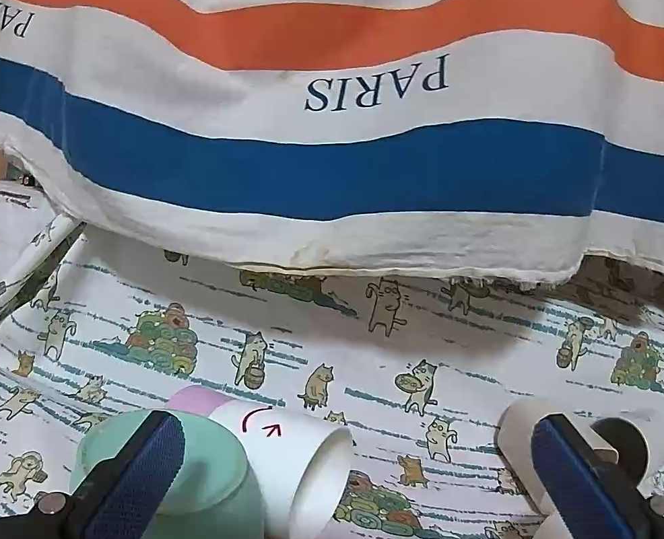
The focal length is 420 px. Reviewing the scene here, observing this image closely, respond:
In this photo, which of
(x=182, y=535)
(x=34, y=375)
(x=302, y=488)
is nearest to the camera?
(x=182, y=535)

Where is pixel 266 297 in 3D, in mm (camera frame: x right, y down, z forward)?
(-60, 26, 376)

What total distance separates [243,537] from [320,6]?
38.2cm

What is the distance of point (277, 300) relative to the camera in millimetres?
376

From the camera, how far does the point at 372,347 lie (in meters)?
0.376

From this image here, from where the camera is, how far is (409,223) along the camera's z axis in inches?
10.57

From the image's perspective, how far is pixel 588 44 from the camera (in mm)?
236

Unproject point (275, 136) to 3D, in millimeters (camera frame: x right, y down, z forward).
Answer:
(-46, -108, 322)

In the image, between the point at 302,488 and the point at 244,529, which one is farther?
the point at 302,488

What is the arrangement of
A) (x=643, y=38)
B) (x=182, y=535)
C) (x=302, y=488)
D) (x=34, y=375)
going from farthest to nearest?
(x=34, y=375)
(x=643, y=38)
(x=302, y=488)
(x=182, y=535)

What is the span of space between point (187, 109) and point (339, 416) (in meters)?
0.302

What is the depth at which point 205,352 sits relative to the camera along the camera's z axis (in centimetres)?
37.6

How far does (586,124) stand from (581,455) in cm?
25.8

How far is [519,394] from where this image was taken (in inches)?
14.27

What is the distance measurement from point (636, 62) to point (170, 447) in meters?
0.455

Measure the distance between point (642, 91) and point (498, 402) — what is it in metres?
0.342

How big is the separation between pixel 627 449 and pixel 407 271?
0.936 feet

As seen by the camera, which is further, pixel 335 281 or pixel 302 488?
pixel 335 281

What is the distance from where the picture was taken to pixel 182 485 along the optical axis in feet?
0.423

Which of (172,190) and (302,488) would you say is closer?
(302,488)

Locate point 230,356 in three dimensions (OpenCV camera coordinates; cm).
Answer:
(-9.6, 8.1, 37.6)

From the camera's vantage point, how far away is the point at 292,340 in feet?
1.237

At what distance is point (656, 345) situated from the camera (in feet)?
1.167
